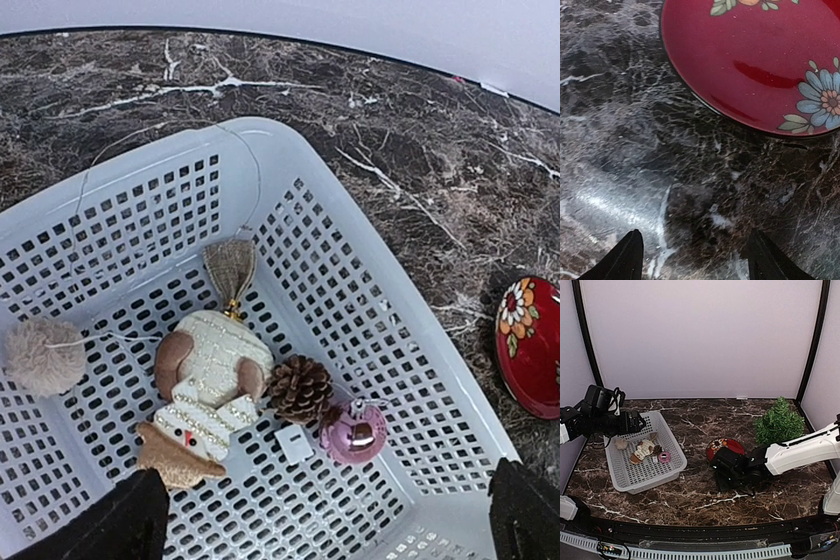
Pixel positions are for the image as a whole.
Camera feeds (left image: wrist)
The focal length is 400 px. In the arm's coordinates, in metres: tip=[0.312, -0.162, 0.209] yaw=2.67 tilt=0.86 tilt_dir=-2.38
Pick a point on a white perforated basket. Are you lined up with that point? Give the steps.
White perforated basket: at (342, 291)
Going straight down, the gripper lands at: (231, 455)
Gap right in the picture ~ 0.061 m
Gap up in the picture ~ 0.109 m
Picture right, in the arm's axes = (cos(yaw), sin(yaw)) = (cos(2.67), sin(2.67)) = (-0.891, 0.454)
Picture up, in the arm's axes = (-sin(yaw), cos(yaw)) = (-0.454, -0.891)
Move = gap right * picture right + gap up * picture up = 0.061 * (-0.891, 0.454) + 0.109 * (-0.454, -0.891) = (-0.104, -0.069) m
New position = tip + move = (0.312, -0.162) + (-0.104, -0.069) = (0.208, -0.231) m
Length of the move = sqrt((-0.104)**2 + (-0.069)**2) = 0.125 m
Lined up (within 0.02 m)? 0.125 >= 0.02, so no
